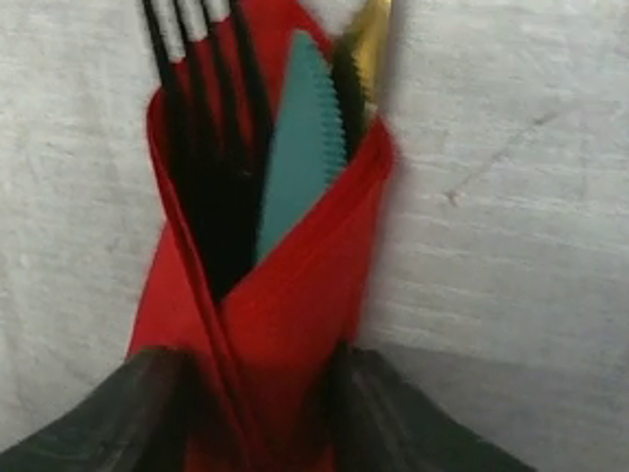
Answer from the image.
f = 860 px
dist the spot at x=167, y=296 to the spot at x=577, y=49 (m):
0.080
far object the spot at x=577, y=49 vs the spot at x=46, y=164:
spot at x=46, y=164
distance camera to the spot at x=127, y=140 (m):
0.164
